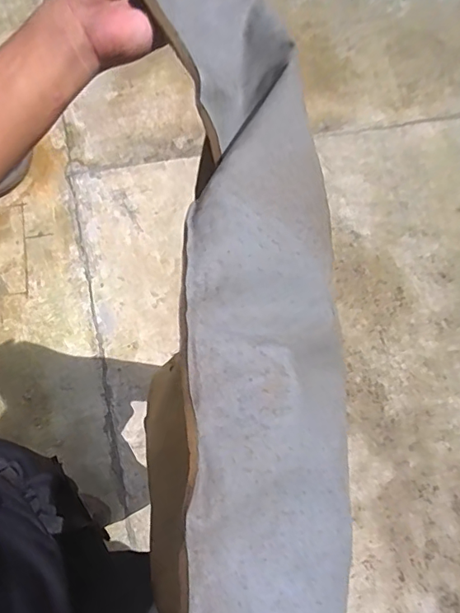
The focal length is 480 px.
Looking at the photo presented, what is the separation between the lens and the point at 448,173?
6.206 ft

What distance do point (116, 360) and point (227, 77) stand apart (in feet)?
3.822

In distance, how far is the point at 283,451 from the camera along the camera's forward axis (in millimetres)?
297

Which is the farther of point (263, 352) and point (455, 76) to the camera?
point (455, 76)

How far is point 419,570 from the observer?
53.40 inches

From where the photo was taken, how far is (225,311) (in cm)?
32.3

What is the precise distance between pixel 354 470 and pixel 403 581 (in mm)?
337

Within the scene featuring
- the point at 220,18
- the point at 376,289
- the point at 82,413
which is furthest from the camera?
the point at 376,289

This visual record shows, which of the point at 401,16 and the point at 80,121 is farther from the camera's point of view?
the point at 401,16

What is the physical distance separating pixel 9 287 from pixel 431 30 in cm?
182.6

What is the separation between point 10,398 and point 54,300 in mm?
350

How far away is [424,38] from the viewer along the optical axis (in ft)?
7.006

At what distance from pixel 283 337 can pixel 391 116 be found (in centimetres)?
183.7

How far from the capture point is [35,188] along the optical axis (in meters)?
1.662

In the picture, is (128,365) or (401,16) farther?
(401,16)

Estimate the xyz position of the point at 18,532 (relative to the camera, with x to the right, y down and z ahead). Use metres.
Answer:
(-0.182, 0.195, 0.365)

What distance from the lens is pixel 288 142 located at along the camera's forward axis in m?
0.385

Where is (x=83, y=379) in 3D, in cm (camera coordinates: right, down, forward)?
(-46.6, 23.6, 145.6)

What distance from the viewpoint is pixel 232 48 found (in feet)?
1.495

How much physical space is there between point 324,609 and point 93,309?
1.379 m

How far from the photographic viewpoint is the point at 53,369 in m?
1.457

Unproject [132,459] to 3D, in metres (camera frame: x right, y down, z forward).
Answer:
(-0.305, 0.479, 1.406)

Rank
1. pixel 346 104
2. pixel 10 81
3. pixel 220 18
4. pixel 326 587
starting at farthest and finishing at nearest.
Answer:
pixel 346 104, pixel 220 18, pixel 10 81, pixel 326 587
